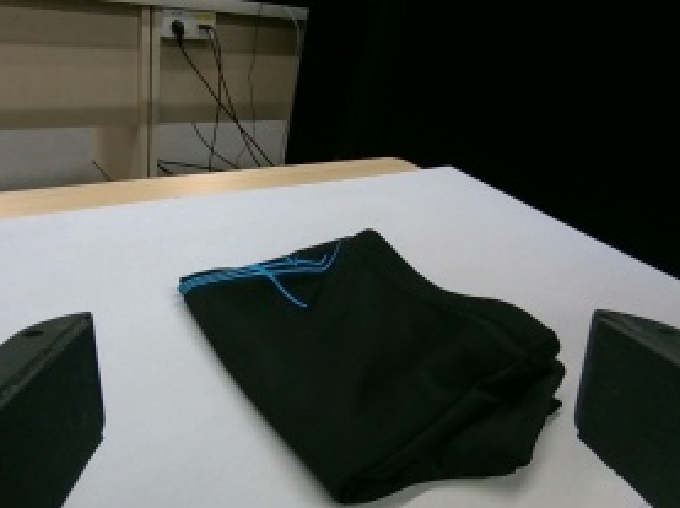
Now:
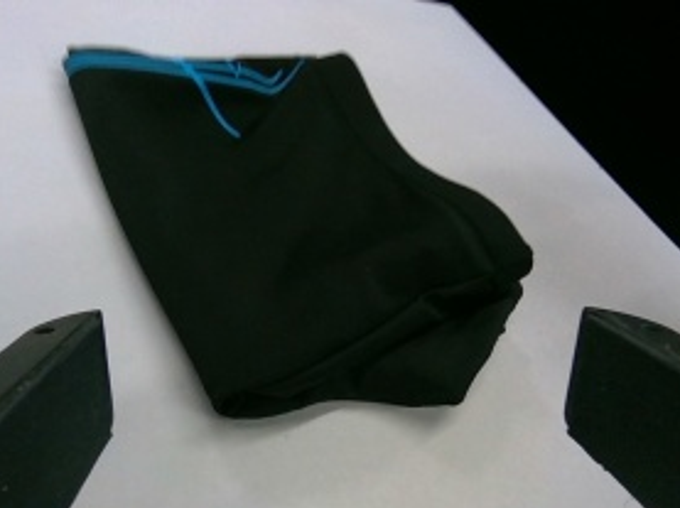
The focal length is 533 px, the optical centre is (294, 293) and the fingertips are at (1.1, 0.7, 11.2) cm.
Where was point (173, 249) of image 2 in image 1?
[279, 392]
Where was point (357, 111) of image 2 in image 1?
[388, 266]
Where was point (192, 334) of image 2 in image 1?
[306, 447]
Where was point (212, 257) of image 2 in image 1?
[308, 392]
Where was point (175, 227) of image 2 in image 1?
[277, 377]
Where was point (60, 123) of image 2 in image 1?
[184, 328]
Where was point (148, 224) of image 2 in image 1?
[258, 380]
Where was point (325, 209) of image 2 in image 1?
[382, 341]
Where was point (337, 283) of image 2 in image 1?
[403, 388]
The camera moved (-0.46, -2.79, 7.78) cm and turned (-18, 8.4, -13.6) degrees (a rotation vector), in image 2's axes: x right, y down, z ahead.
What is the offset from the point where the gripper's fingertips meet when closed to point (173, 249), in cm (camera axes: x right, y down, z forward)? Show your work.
In image 1: (279, 392)
Lens distortion: small
Without the rotation = (279, 392) rotated by (18, -8.4, 13.6) degrees = (197, 209)
Parallax in y = 209 − 249 = -40 px
Pixels from centre = 209 − 293 = -84 px
Depth = (focal length × move down − pixels from centre × move ahead) / parallax = (533 × (-2.79) − (-84) × 7.78) / (-40) = (-1487.07 − (-653.52)) / (-40) = -833.55 / (-40) = 20.8 cm
Right of the camera = (x − centre x) × depth / focal length = (173 − 294) × 20.8 / 533 = -4.7 cm
Down from the camera = (y − centre y) × depth / focal length = (249 − 293) × 20.8 / 533 = -1.7 cm
Offset = (right, down, depth) − fingertips = (-4.7, -1.7, 20.8) − (1.1, 0.7, 11.2) = (-5.8, -2.4, 9.6) cm
If I closed now, would that point be between the fingertips? no
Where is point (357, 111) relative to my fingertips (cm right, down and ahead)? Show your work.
In image 1: (388, 266)
Lens distortion: small
Without the rotation = (388, 266) rotated by (18, -8.4, 13.6) degrees = (337, 108)
Parallax in x = 337 − 357 = -20 px
Pixels from centre = 337 − 294 = 43 px
Depth = (focal length × move right − pixels from centre × move ahead) / parallax = (533 × (-0.46) − 43 × 7.78) / (-20) = (-245.18 − 334.54) / (-20) = -579.72 / (-20) = 29.0 cm
Right of the camera = (x − centre x) × depth / focal length = (357 − 294) × 29.0 / 533 = 3.4 cm
Down from the camera = (y − centre y) × depth / focal length = (111 − 293) × 29.0 / 533 = -9.9 cm
Offset = (right, down, depth) − fingertips = (3.4, -9.9, 29.0) − (1.1, 0.7, 11.2) = (2.3, -10.6, 17.8) cm
If I closed now, would that point be between the fingertips? no
